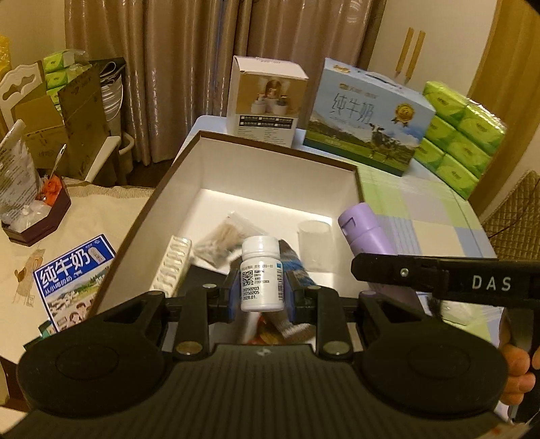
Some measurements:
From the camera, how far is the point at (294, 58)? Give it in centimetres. 114.3 cm.
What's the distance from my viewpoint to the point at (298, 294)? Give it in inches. 4.1 in.
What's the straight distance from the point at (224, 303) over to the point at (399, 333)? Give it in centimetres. 6.8 cm or so.
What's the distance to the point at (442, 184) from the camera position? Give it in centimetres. Maybe 59.7 cm.
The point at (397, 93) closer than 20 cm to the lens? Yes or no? No
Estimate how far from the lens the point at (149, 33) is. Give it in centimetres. 98.7 cm or so.
